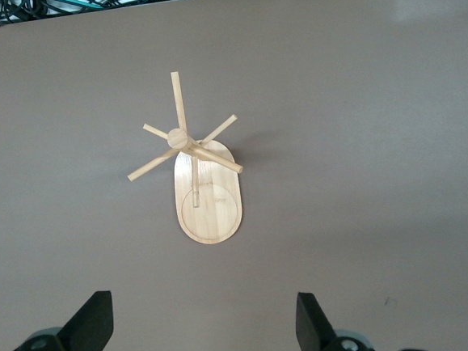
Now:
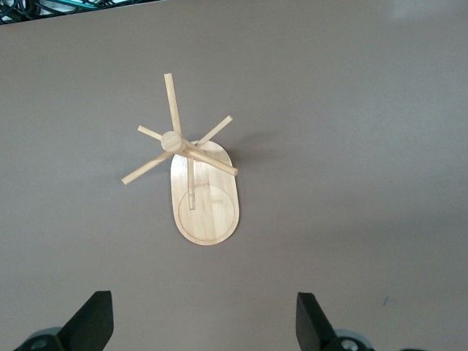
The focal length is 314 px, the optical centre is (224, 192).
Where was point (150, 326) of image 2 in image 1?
[152, 324]
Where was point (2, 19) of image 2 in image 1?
[9, 18]
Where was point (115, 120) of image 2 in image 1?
[120, 118]
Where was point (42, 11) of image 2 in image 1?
[49, 11]
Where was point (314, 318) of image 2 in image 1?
on the gripper
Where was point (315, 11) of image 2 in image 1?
[319, 13]
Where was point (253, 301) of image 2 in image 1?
[255, 300]
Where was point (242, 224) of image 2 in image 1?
[244, 223]
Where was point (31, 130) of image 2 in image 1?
[36, 128]
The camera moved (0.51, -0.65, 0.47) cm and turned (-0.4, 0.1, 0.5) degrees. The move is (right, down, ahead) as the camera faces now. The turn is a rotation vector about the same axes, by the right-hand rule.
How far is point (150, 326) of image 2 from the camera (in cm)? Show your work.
Match in image 1: (152, 324)
Lens distortion: small
Without the rotation = (152, 324) rotated by (0.4, -0.1, -0.5) degrees = (153, 322)
Shift in y = 322 - 326 = -4 px, too small to triangulate
Depth by eye ≈ 69.2 cm
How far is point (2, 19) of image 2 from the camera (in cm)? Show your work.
Match in image 1: (9, 18)
Lens distortion: small
Without the rotation = (9, 18) rotated by (0.4, -0.1, -0.5) degrees = (6, 17)
Shift in x = 6 - 2 = 4 px, too small to triangulate
Depth by eye ≈ 66.1 cm
